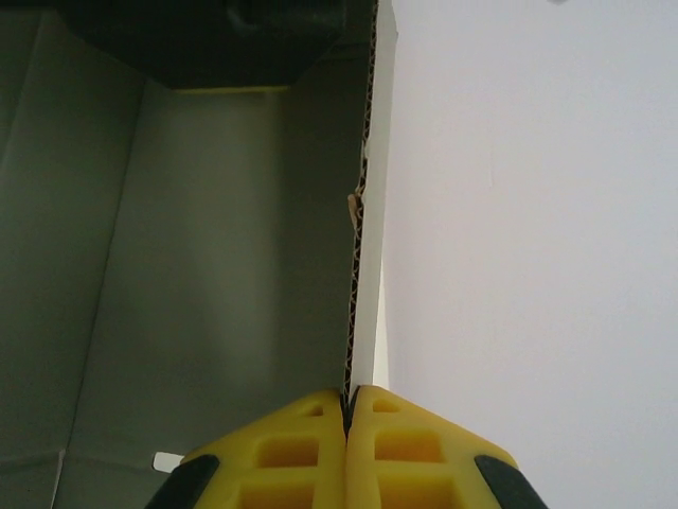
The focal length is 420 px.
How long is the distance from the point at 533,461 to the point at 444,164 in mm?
360

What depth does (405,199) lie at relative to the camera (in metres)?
0.470

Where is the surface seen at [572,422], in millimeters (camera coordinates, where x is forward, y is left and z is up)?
(448, -253, -185)

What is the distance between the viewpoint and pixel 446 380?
0.503m

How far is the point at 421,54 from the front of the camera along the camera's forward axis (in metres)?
0.429

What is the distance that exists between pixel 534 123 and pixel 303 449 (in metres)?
0.419

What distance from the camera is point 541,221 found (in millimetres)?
423

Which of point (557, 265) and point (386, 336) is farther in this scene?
point (386, 336)

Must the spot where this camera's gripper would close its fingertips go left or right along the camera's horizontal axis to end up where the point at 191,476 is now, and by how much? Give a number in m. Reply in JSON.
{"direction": "left", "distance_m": 0.023}

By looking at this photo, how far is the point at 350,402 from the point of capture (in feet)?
0.277

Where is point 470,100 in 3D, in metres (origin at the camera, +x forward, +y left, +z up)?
(0.423, -0.133, 0.157)

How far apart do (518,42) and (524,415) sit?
0.400 meters

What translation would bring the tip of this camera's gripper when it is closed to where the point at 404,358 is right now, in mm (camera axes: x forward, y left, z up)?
(422, -77, -95)

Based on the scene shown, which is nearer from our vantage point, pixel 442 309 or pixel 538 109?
pixel 538 109

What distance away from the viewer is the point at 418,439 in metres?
0.071

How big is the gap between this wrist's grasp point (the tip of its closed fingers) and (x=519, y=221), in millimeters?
392

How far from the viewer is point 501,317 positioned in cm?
46.1

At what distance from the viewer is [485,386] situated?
0.487 meters

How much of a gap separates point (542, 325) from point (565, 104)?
22.5 centimetres

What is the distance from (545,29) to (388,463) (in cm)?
43.7

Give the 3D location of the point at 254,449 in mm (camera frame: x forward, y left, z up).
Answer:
(68, 14, -32)

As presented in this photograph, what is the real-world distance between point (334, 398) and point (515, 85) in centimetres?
41.2

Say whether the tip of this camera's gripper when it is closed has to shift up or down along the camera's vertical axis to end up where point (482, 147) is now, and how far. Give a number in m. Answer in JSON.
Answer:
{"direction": "up", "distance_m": 0.146}

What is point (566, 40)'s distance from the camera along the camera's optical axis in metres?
0.373
